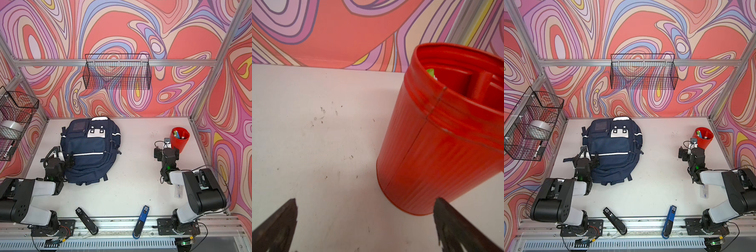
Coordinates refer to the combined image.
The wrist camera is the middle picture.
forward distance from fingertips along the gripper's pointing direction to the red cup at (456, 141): 11 millimetres
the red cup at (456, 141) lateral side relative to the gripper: right
